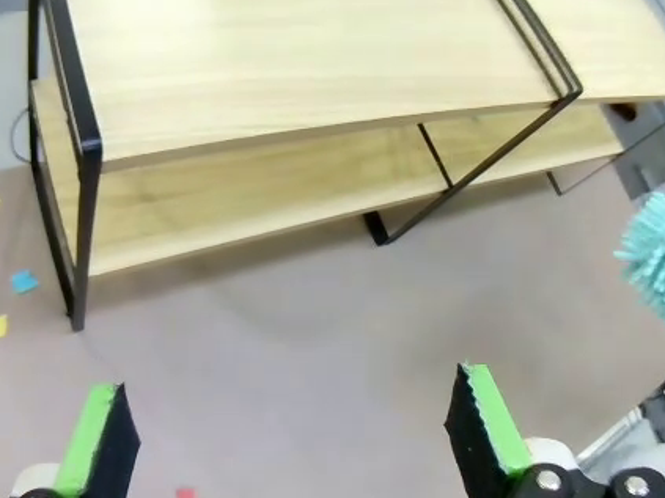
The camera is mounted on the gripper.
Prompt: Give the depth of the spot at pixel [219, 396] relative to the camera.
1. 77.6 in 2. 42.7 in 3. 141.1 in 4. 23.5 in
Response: 4.

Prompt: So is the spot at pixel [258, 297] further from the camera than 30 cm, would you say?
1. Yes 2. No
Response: 1.

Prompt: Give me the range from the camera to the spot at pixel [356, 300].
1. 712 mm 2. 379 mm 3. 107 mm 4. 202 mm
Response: 1.

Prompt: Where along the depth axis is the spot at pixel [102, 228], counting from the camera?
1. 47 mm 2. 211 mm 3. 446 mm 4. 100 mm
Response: 3.

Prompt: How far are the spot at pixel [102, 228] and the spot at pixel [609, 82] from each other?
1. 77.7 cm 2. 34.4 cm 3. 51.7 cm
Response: 3.

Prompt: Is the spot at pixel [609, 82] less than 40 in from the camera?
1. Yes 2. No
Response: 1.

